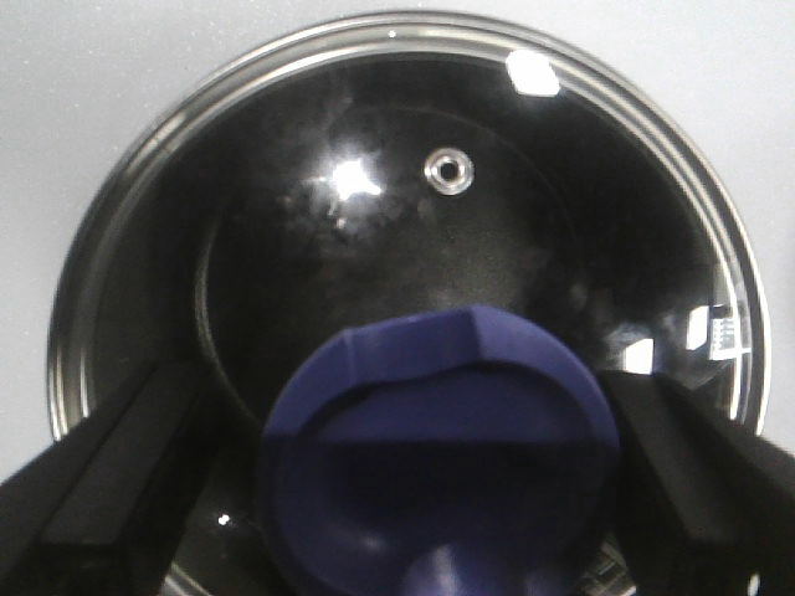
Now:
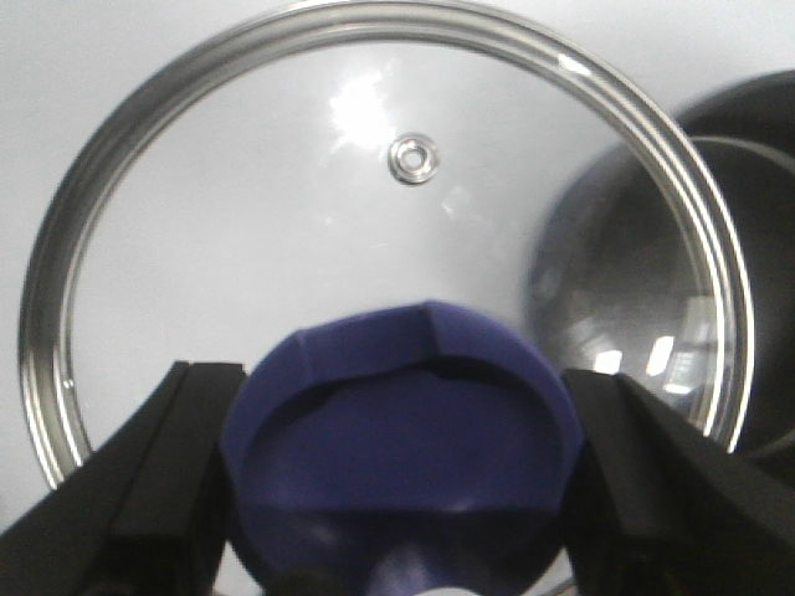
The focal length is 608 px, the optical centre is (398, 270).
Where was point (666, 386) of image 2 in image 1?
hidden
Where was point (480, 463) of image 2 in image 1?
moved
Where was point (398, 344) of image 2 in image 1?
moved
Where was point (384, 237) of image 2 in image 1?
[12, 292]
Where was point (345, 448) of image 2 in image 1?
moved
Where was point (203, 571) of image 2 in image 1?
on the gripper
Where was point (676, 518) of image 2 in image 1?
on the gripper
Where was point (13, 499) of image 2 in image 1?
out of view
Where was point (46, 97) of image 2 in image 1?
out of view
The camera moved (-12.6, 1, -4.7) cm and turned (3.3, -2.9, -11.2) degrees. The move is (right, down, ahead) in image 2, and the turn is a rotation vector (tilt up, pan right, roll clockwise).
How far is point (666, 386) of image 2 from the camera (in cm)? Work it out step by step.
In image 1: hidden, so can't triangulate
Estimated depth ≈ 28.0 cm
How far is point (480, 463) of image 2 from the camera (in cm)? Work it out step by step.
In image 1: it moved, so can't triangulate
Estimated depth ≈ 9.1 cm
